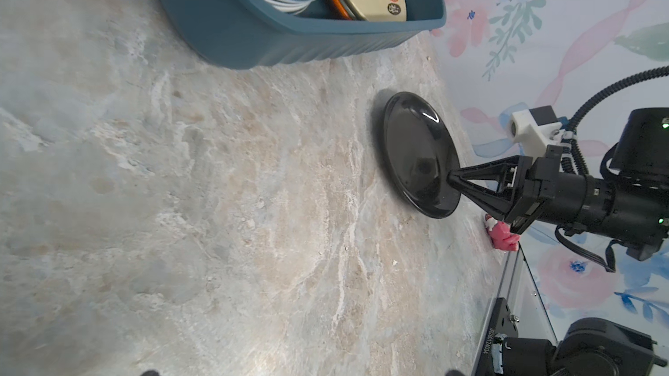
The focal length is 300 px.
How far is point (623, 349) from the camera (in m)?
0.30
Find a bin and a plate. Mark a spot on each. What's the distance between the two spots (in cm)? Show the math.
Bin: at (256, 35), depth ≈ 16.6 cm
Plate: at (416, 154), depth ≈ 38.1 cm
Offset in the image plane ≈ 17.1 cm
Depth offset = 38.1 − 16.6 = 21.5 cm
Straight-line distance = √(offset in the image plane² + depth offset²) = √(17.1² + 21.5²) = 27.5 cm
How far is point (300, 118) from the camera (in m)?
0.26
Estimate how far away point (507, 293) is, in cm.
51.7
